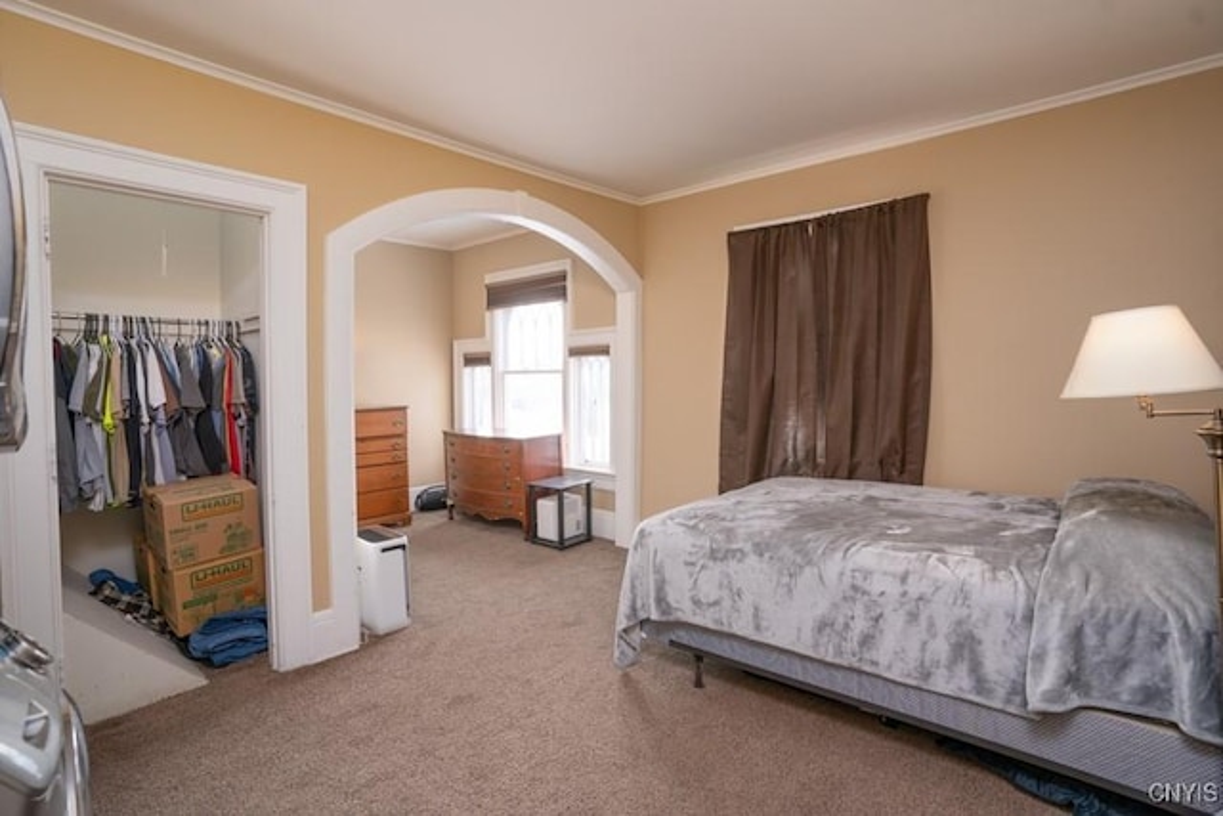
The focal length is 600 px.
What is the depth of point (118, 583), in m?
3.541
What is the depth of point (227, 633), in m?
2.945
